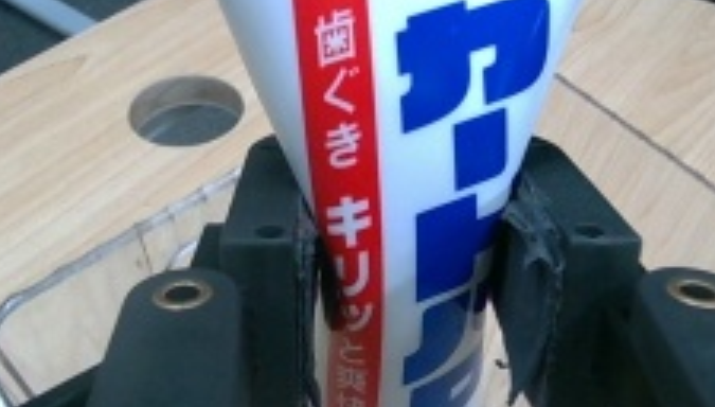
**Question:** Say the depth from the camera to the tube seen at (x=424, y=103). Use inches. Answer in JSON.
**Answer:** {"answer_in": 3.2}

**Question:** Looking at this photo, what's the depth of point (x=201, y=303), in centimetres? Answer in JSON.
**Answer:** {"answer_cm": 7.4}

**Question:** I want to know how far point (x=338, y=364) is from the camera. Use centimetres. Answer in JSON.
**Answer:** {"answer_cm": 9.6}

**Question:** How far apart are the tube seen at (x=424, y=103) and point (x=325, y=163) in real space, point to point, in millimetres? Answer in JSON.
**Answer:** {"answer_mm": 14}

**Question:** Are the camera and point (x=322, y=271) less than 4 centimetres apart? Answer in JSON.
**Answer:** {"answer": false}

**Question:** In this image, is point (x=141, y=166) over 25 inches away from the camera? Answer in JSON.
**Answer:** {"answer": false}

